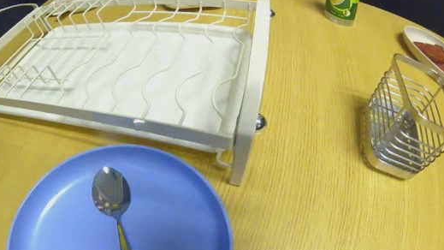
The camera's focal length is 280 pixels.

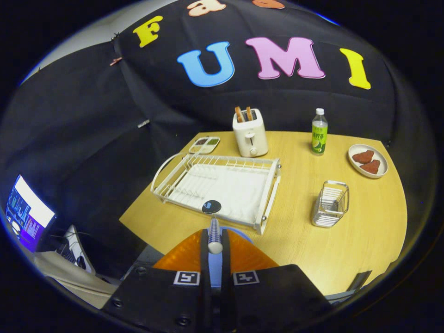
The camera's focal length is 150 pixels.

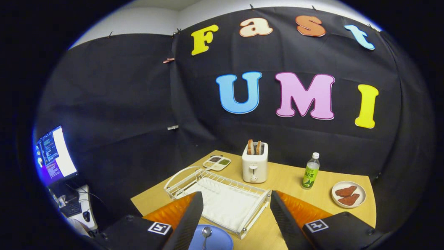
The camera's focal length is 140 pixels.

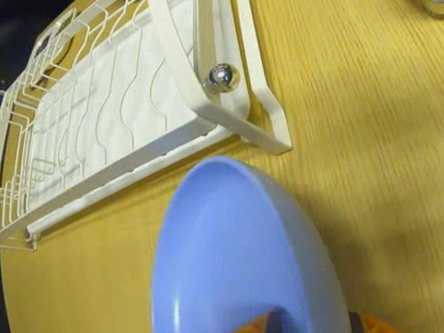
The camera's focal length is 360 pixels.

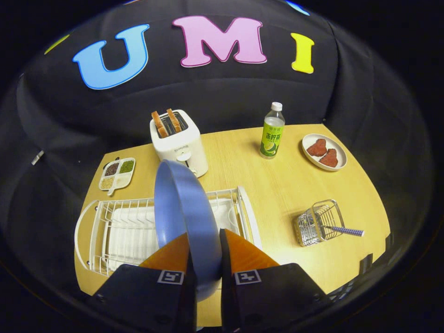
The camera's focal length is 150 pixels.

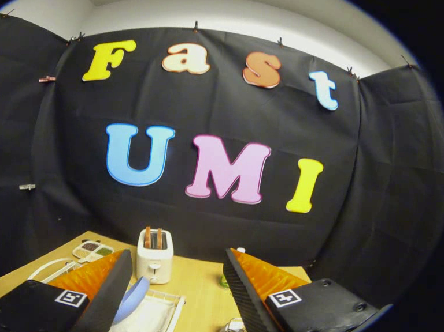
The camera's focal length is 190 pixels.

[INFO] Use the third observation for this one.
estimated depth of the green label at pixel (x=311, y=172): 467 millimeters
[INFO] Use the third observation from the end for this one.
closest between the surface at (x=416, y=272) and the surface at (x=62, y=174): the surface at (x=416, y=272)
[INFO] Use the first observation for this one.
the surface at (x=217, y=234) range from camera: 203 millimeters
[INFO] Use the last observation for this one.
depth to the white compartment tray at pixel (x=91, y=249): 559 millimeters
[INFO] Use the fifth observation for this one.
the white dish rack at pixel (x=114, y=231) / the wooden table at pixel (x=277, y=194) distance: 477 millimeters
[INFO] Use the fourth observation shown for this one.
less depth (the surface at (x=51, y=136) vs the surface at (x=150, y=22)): the surface at (x=150, y=22)
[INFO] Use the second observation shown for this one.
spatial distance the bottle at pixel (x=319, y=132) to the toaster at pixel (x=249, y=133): 264 millimeters
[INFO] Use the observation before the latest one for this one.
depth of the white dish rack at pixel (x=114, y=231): 308 millimeters
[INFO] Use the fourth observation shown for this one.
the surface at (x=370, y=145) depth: 209 millimeters
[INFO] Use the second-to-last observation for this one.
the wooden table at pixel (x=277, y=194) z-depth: 406 millimeters
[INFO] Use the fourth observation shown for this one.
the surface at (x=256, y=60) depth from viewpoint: 266 millimeters
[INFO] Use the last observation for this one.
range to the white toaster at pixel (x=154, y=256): 489 millimeters
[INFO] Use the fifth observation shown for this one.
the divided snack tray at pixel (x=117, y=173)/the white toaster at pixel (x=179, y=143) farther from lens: the divided snack tray
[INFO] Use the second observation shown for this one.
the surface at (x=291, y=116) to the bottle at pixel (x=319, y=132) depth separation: 253 millimeters
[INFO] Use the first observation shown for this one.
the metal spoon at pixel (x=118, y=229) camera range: 202 millimeters
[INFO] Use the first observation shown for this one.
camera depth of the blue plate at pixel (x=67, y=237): 195 millimeters
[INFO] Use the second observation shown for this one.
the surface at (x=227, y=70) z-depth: 622 millimeters
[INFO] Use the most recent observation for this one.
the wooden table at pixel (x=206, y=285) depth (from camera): 567 millimeters
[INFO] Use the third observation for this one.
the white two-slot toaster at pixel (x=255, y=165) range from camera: 579 millimeters
